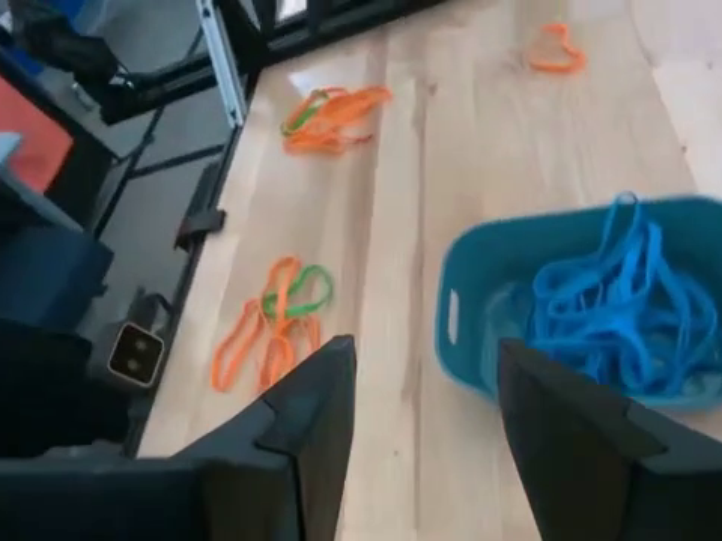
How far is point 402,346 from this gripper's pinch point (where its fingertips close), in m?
0.230

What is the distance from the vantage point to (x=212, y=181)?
0.557m

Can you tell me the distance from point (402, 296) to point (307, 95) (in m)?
0.323

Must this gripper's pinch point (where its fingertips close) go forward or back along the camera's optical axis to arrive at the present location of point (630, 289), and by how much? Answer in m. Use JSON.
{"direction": "forward", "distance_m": 0.146}

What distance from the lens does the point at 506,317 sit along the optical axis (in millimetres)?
310

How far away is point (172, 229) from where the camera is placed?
2.029 metres

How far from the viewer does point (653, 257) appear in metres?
0.249

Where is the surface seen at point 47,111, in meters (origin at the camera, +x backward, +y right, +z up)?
(-2.293, -1.445, 0.732)

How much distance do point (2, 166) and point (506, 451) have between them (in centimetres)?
121.2

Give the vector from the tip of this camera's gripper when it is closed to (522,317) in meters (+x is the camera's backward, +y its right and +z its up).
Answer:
(-0.197, 0.088, -0.011)

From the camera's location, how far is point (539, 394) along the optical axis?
0.267 feet

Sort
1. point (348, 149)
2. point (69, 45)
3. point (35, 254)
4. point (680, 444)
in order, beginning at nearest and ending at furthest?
point (680, 444) < point (348, 149) < point (69, 45) < point (35, 254)

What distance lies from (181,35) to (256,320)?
3.200 meters

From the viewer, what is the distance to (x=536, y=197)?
0.356 m

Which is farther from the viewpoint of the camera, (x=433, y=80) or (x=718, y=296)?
(x=433, y=80)

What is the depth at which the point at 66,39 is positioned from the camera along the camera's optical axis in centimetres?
66.2

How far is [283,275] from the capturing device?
1.386 ft

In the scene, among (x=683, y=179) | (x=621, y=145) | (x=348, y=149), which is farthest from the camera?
(x=348, y=149)

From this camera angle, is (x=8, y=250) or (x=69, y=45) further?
(x=8, y=250)

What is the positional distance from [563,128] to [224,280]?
32.0cm

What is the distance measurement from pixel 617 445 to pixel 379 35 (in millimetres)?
601

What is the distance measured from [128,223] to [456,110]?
2.086 meters

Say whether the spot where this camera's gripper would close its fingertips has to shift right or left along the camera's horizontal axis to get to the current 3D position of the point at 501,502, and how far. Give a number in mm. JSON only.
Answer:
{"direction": "right", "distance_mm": 61}

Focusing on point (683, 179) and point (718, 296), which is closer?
point (718, 296)

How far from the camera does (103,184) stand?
8.040 ft

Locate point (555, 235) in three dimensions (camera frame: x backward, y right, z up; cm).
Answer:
(-27.7, 11.3, 2.0)

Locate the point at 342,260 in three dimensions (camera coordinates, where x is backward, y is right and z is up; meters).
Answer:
(-0.405, -0.015, 0.008)
